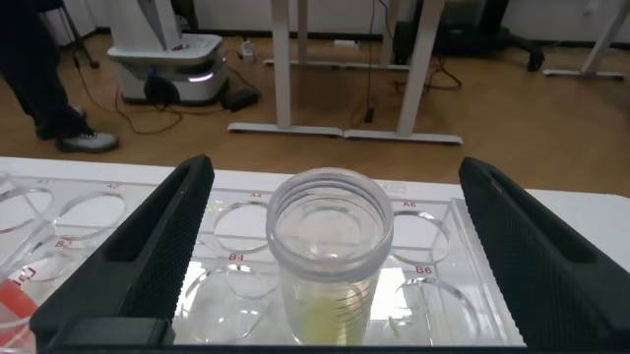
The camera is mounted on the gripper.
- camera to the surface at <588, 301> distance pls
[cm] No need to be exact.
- approximately 8 centimeters
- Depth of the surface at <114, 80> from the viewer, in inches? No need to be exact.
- approximately 85 inches
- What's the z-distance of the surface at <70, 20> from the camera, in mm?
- approximately 2205 millimeters
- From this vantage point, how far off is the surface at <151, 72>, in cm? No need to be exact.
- approximately 175 centimeters
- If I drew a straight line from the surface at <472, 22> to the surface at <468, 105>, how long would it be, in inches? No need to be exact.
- approximately 47 inches
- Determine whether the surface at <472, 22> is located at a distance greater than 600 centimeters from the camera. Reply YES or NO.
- NO
